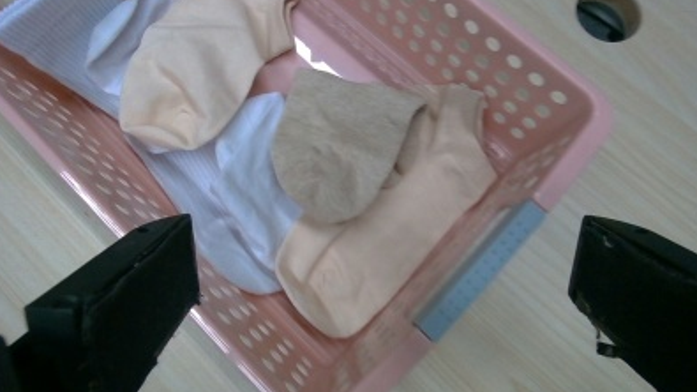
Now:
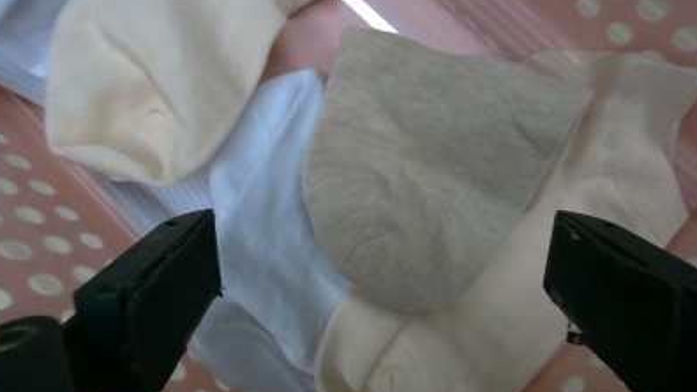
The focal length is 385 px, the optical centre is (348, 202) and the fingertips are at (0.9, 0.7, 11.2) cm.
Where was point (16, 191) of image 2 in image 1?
[94, 161]
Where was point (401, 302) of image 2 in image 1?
[326, 216]
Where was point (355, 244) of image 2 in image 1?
[300, 182]
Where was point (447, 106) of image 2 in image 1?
[351, 108]
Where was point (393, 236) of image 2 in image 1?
[321, 177]
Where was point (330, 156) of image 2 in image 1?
[288, 138]
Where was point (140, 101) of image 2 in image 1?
[175, 105]
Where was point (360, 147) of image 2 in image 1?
[306, 134]
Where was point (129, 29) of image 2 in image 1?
[174, 64]
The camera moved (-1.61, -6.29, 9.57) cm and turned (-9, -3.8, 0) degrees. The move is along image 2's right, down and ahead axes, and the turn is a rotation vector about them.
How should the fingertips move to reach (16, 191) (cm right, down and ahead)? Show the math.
Same point in image 1: (94, 161)
Lens distortion: small
Without the rotation = (94, 161) rotated by (9, 3.8, 0) degrees = (123, 101)
Shift in x = 123 − 16 = 107 px
Pixels from centre = 123 − 348 = -225 px
Depth = (focal length × move right − pixels from centre × move ahead) ÷ shift = (385 × (-1.61) − (-225) × 9.57) ÷ 107 = (-619.85 − (-2153.25)) ÷ 107 = 1533.4 ÷ 107 = 14.3 cm
Right of the camera ≈ -12.5 cm
Down from the camera ≈ -0.4 cm
Offset = (right, down, depth) − fingertips = (-12.5, -0.4, 14.3) − (0.9, 0.7, 11.2) = (-13.4, -1.1, 3.1) cm
Between the fingers? no
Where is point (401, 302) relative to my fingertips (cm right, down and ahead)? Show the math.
Same point in image 1: (326, 216)
Lens distortion: small
Without the rotation = (326, 216) rotated by (9, 3.8, 0) degrees = (352, 155)
Shift in y = 155 − 302 = -147 px
Pixels from centre = 155 − 202 = -47 px
Depth = (focal length × move down − pixels from centre × move ahead) ÷ shift = (385 × (-6.29) − (-47) × 9.57) ÷ (-147) = (-2421.65 − (-449.79)) ÷ (-147) = -1971.86 ÷ (-147) = 13.4 cm
Right of the camera = (x − centre x) × depth ÷ focal length = (401 − 348) × 13.4 ÷ 385 = 1.8 cm
Down from the camera = (y − centre y) × depth ÷ focal length = (302 − 202) × 13.4 ÷ 385 = 3.5 cm
Offset = (right, down, depth) − fingertips = (1.8, 3.5, 13.4) − (0.9, 0.7, 11.2) = (0.9, 2.8, 2.2) cm
Between the fingers? no
